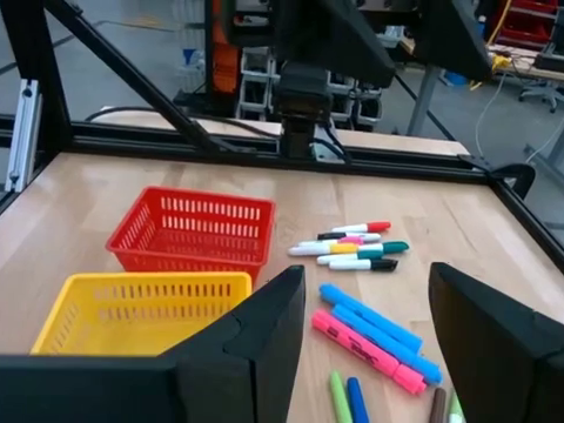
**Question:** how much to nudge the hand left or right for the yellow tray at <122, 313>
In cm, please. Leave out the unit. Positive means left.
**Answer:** 20.1

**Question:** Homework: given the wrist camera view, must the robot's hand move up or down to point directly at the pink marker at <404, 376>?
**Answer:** down

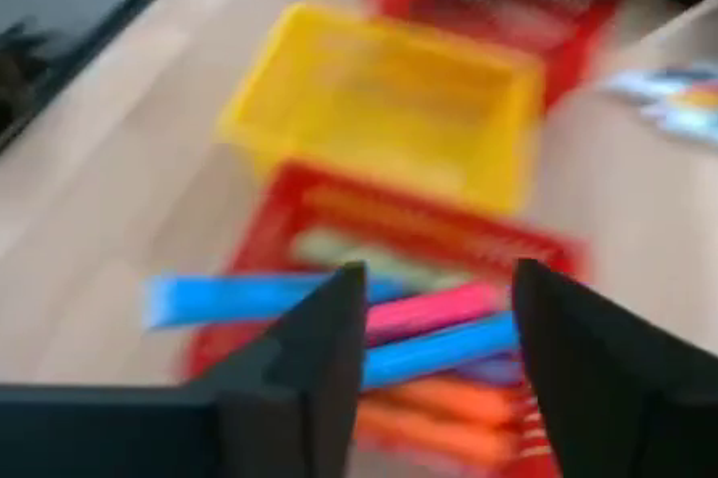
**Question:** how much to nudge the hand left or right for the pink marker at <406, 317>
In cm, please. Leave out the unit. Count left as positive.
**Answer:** 0.3

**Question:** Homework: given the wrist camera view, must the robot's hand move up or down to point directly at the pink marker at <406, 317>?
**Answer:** down

